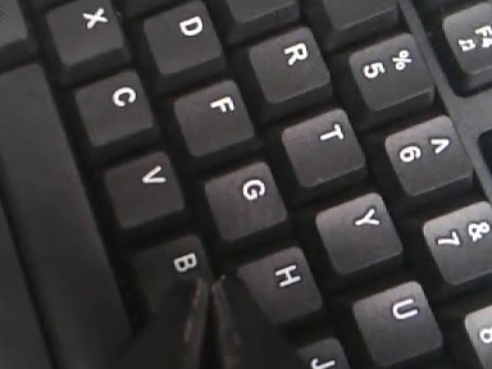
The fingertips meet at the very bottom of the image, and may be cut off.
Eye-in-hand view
State the up/down offset of the keyboard at column 326, row 103 from the gripper's pointing line in the end effector's frame. Report lengths in mm.
Answer: up: 42 millimeters
If the gripper were to line up with the keyboard at column 326, row 103, would it shift left or right?
Answer: right
Find the depth of the keyboard at column 326, row 103. Report lengths in mm.
Answer: 135 millimeters
